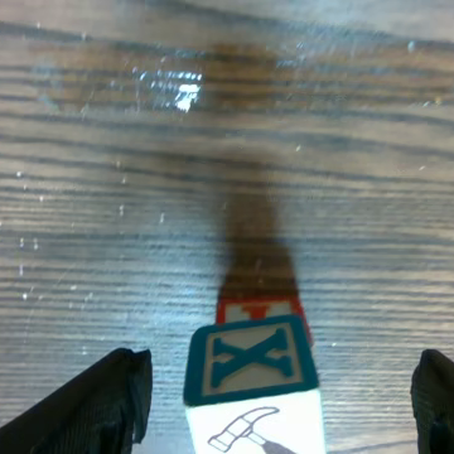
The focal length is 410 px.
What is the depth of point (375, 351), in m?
0.160
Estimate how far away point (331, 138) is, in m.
0.127
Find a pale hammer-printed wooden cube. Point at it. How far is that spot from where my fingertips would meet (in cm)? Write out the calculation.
Where the fingertips would meet: pixel (263, 373), depth ≈ 9.5 cm
Pale hammer-printed wooden cube: pixel (254, 401), depth ≈ 8.8 cm
Forward = object depth − fingertip depth = 8.8 − 9.5 = -0.7 cm
Right of the fingertips ≈ -0.2 cm
Down from the fingertips ≈ 0.4 cm
Distance = √(forward² + right² + down²) = √((-0.7)² + (-0.2)² + 0.4²) = 0.8 cm
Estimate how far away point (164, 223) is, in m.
0.134
